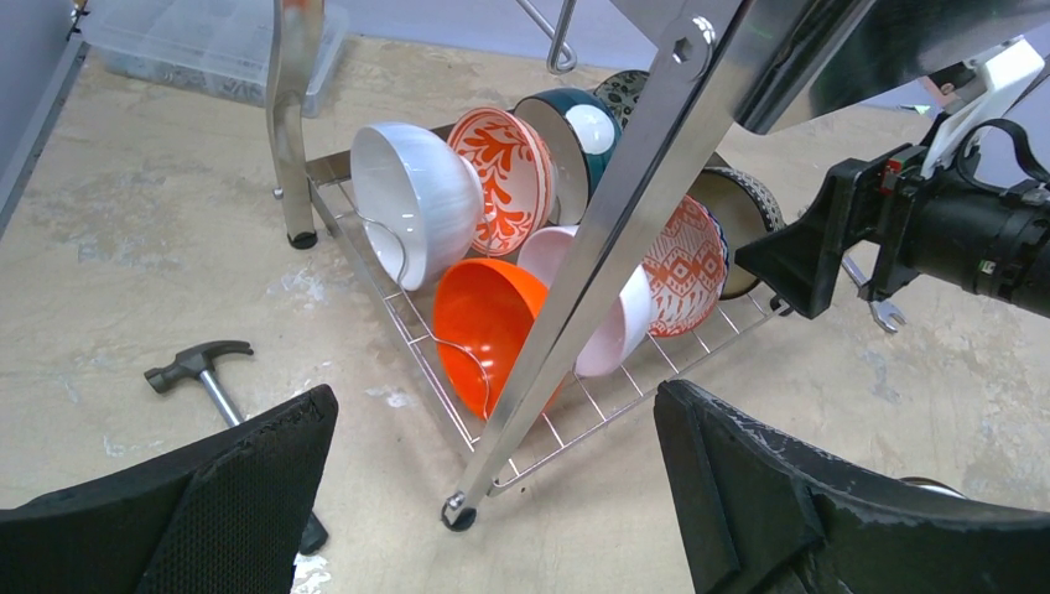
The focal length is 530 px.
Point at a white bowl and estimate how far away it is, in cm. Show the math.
Location: (417, 185)
Endpoints: (394, 123), (443, 270)
Apparent span = √((443 − 394)² + (270 − 123)²) = 155 px
True span ≈ 10.0 cm
Distance from the camera = focal length × true span / apparent span = 530 × 10.0 / 155 = 34.2 cm
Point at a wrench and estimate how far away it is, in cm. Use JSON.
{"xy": [887, 316], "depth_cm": 56.7}
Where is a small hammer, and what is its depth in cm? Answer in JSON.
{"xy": [195, 359], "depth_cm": 36.5}
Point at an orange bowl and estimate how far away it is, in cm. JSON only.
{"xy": [490, 297], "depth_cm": 35.1}
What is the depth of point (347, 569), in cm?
33.5
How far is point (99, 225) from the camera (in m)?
0.415
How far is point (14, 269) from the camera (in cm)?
38.2
